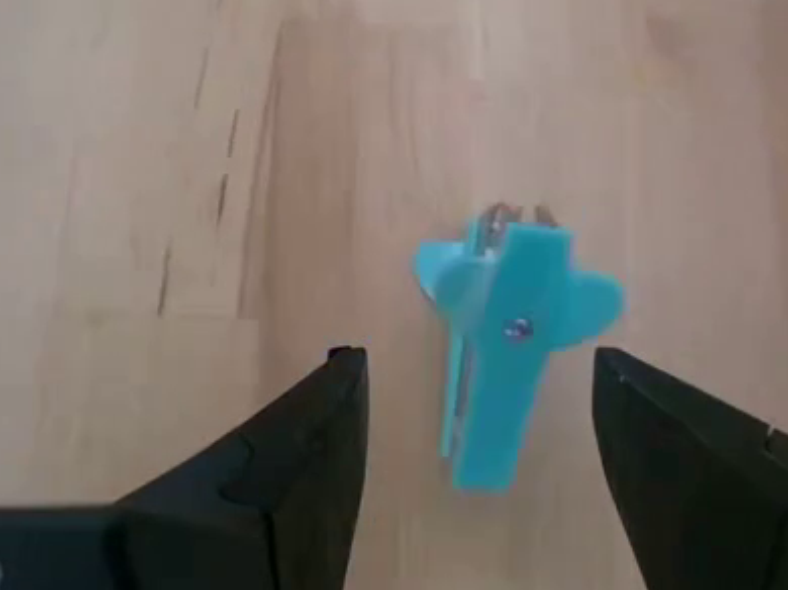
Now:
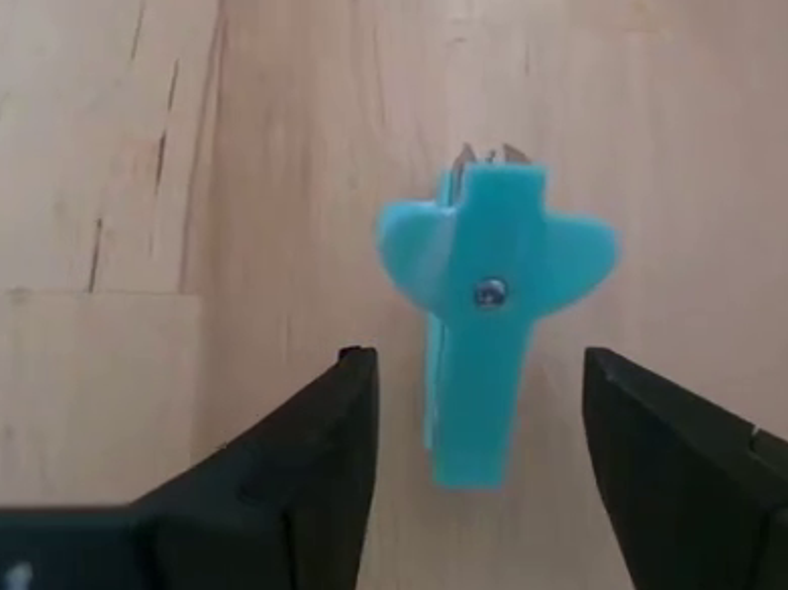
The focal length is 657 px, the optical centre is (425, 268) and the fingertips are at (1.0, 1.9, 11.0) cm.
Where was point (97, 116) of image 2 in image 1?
[166, 160]
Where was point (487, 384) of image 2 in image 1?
[513, 397]
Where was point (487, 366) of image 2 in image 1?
[515, 382]
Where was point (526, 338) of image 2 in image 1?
[545, 363]
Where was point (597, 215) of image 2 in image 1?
[609, 270]
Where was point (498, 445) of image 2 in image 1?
[513, 452]
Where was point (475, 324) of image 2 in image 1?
[502, 351]
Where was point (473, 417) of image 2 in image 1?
[498, 425]
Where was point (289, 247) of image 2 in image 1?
[334, 277]
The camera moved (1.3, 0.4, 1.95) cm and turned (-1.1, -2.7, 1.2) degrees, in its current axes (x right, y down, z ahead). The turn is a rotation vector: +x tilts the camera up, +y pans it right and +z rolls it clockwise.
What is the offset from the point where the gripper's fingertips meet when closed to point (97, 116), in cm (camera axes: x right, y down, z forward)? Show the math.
In image 1: (166, 160)
Lens distortion: small
Corrected for the turn = (166, 160) rotated by (1.1, 2.7, -1.2) degrees = (198, 154)
Shift in x = 198 − 97 = 101 px
Pixels from centre = 198 − 425 = -227 px
Depth = (focal length × move right − pixels from centre × move ahead) ÷ shift = (657 × 1.3 − (-227) × 1.95) ÷ 101 = (854.1 − (-442.65)) ÷ 101 = 1296.75 ÷ 101 = 12.8 cm
Right of the camera = (x − centre x) × depth ÷ focal length = (97 − 425) × 12.8 ÷ 657 = -6.4 cm
Down from the camera = (y − centre y) × depth ÷ focal length = (116 − 268) × 12.8 ÷ 657 = -3.0 cm
Offset = (right, down, depth) − fingertips = (-6.4, -3.0, 12.8) − (1.0, 1.9, 11.0) = (-7.4, -4.9, 1.8) cm
Is that point where the fingertips would close? no
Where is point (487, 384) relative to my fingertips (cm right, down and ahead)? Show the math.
In image 1: (513, 397)
Lens distortion: small
Corrected for the turn = (513, 397) rotated by (1.1, 2.7, -1.2) degrees = (547, 383)
Shift in x = 547 − 487 = 60 px
Pixels from centre = 547 − 425 = 122 px
Depth = (focal length × move right − pixels from centre × move ahead) ÷ shift = (657 × 1.3 − 122 × 1.95) ÷ 60 = (854.1 − 237.9) ÷ 60 = 616.2 ÷ 60 = 10.3 cm
Right of the camera = (x − centre x) × depth ÷ focal length = (487 − 425) × 10.3 ÷ 657 = 1.0 cm
Down from the camera = (y − centre y) × depth ÷ focal length = (384 − 268) × 10.3 ÷ 657 = 1.8 cm
Offset = (right, down, depth) − fingertips = (1.0, 1.8, 10.3) − (1.0, 1.9, 11.0) = (0.0, -0.1, -0.7) cm
Is that point where the fingertips would close? yes
